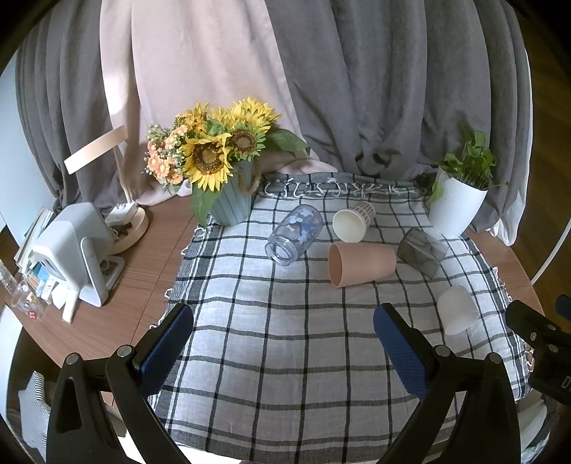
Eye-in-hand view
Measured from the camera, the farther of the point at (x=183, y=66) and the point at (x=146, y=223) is the point at (x=146, y=223).
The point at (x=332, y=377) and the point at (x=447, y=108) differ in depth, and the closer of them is the point at (x=332, y=377).
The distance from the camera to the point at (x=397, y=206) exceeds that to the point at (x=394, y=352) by 457 mm.
